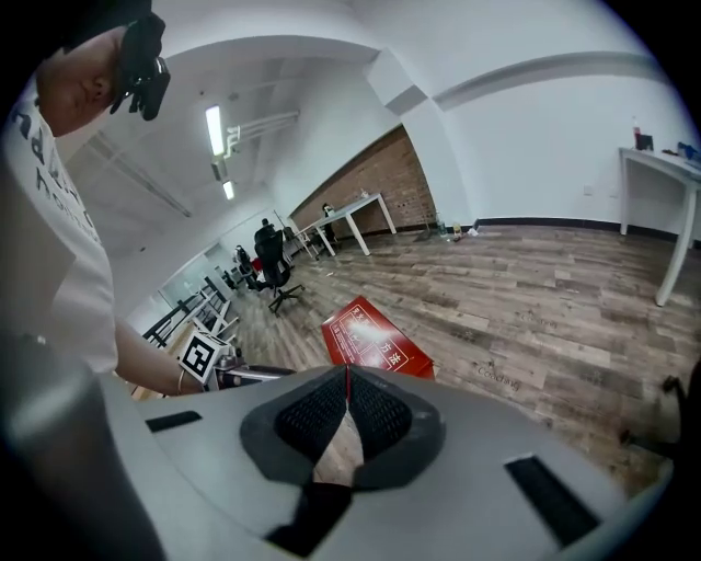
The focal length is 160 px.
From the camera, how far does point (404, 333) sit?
39.67 inches

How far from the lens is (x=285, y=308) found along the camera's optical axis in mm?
2272

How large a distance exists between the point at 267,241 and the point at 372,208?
1.81 m

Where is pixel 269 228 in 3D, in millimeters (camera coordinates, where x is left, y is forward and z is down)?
(949, 1795, -645)

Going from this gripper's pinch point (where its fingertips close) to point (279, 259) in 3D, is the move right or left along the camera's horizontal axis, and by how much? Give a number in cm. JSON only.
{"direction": "left", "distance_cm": 90.4}

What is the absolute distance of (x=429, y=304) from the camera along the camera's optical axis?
110.2cm

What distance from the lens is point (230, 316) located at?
3444mm

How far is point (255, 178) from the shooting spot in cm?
433.9

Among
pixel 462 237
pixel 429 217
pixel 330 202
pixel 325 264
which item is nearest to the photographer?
pixel 462 237

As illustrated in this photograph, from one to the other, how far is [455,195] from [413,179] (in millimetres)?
638

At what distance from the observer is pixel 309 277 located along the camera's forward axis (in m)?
2.88

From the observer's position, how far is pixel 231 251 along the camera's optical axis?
457.7 centimetres

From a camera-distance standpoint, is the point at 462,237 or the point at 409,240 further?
the point at 409,240

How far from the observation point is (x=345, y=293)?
180.8 cm

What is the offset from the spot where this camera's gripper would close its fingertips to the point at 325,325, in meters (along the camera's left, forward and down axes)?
(0.078, 0.456, 0.097)

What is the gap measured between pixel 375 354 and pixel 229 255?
5845mm

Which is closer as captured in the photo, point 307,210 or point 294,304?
point 294,304

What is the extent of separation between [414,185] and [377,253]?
1052mm

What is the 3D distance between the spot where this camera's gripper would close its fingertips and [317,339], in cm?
138.2

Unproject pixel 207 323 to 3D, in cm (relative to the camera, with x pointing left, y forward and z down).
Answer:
(367.1, 342.1, 105.0)

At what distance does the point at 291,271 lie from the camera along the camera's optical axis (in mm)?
4006

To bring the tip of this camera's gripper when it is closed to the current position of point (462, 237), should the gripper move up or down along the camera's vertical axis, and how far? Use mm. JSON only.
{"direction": "up", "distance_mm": 551}

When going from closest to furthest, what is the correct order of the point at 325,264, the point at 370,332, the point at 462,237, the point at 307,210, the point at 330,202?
the point at 370,332, the point at 462,237, the point at 325,264, the point at 330,202, the point at 307,210

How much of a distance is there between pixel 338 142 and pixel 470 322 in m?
2.85

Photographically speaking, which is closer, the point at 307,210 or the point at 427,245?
the point at 427,245

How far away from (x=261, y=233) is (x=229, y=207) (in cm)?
426.5

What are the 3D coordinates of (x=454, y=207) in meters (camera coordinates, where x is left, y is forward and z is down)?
(-1.141, 1.558, -0.830)
